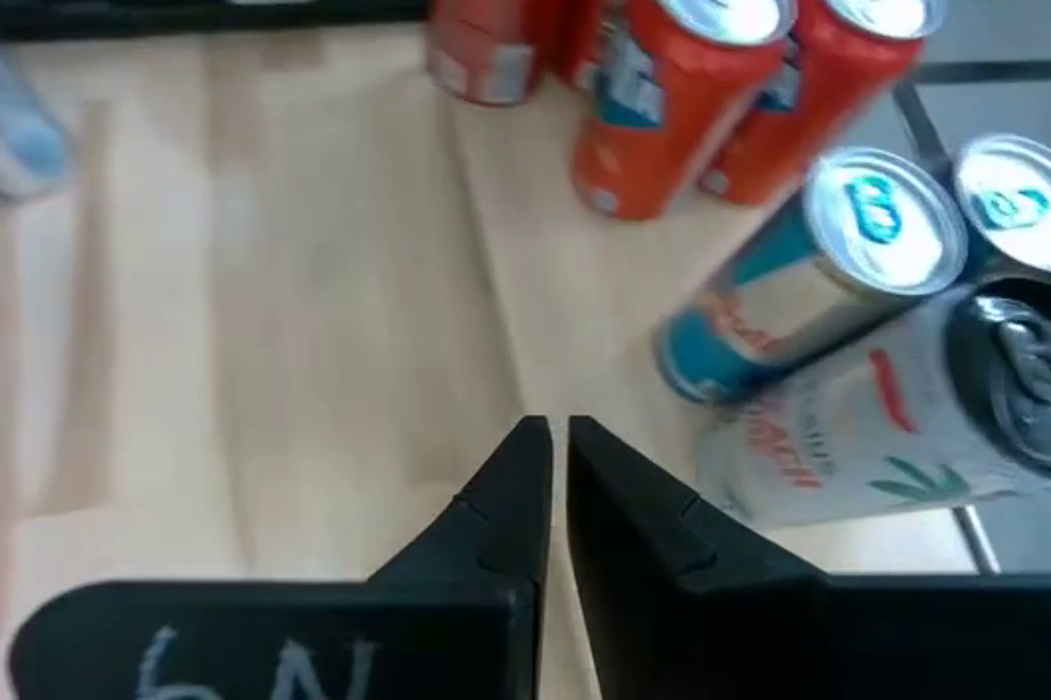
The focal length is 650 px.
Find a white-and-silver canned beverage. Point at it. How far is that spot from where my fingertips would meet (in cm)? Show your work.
Where the fingertips would meet: pixel (568, 448), depth ≈ 10.9 cm
White-and-silver canned beverage: pixel (974, 404), depth ≈ 15.7 cm
Forward = object depth − fingertip depth = 15.7 − 10.9 = 4.8 cm
Right of the fingertips ≈ 10.5 cm
Down from the fingertips ≈ -0.2 cm
Total distance = √(forward² + right² + down²) = √(4.8² + 10.5² + (-0.2)²) = 11.5 cm
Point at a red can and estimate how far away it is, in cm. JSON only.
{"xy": [491, 24], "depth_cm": 29.3}
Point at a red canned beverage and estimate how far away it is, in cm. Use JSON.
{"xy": [697, 40], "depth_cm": 23.2}
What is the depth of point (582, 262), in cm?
33.0
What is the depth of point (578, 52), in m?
0.333
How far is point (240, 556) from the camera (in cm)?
30.1
